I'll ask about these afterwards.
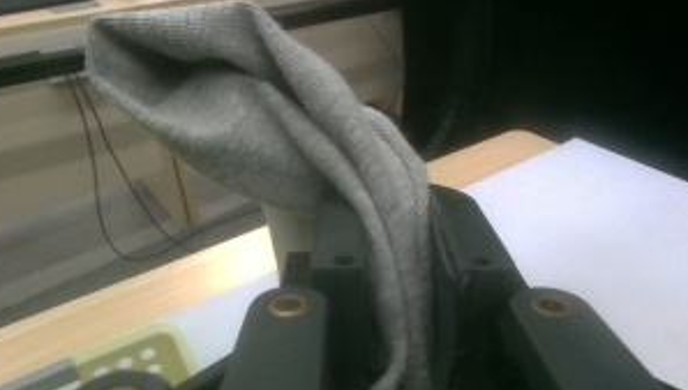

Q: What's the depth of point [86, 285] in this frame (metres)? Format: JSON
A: {"answer_m": 1.43}
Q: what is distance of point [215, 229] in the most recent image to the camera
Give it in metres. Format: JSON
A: {"answer_m": 1.71}
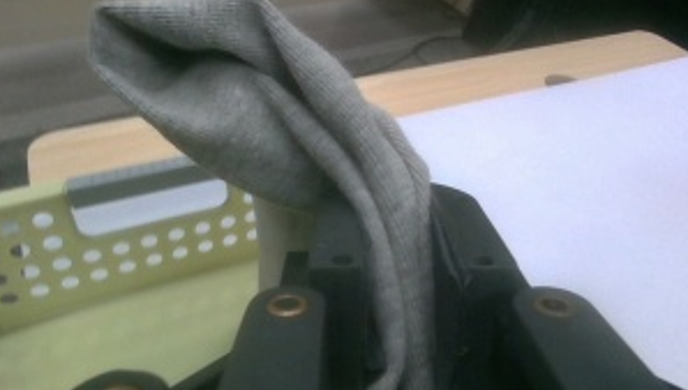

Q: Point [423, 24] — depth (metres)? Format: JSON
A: {"answer_m": 2.06}
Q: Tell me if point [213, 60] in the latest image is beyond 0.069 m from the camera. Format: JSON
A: {"answer": true}
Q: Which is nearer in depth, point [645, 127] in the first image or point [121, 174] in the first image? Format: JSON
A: {"answer": "point [645, 127] in the first image"}
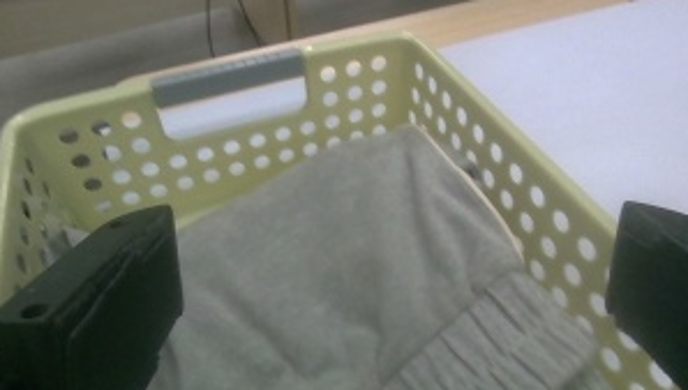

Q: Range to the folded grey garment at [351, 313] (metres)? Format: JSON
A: {"answer_m": 0.21}
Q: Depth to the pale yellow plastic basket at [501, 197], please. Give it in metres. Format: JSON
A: {"answer_m": 0.23}
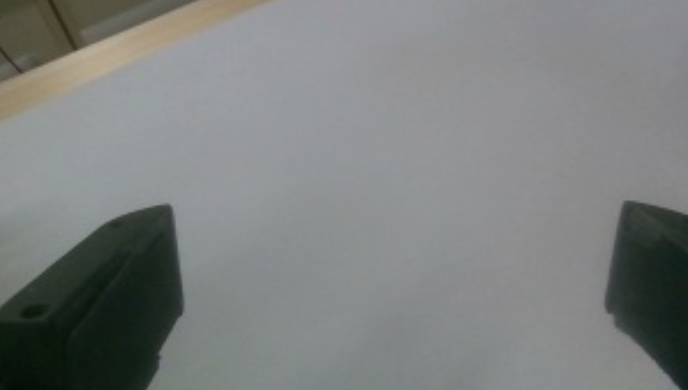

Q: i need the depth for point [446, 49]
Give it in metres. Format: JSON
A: {"answer_m": 0.36}
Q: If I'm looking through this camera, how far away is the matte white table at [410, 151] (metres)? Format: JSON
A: {"answer_m": 0.29}
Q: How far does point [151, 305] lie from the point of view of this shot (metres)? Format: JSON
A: {"answer_m": 0.08}
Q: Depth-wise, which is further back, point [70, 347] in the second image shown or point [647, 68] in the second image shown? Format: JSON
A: {"answer": "point [647, 68] in the second image shown"}
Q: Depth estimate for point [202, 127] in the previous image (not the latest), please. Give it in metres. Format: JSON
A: {"answer_m": 0.27}
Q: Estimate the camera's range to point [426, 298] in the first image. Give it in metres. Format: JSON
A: {"answer_m": 0.09}
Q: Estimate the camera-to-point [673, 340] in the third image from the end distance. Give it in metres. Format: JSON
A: {"answer_m": 0.32}
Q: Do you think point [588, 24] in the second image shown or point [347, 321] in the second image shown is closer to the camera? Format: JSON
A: {"answer": "point [347, 321] in the second image shown"}
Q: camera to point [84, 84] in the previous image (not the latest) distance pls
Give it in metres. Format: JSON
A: {"answer_m": 1.47}
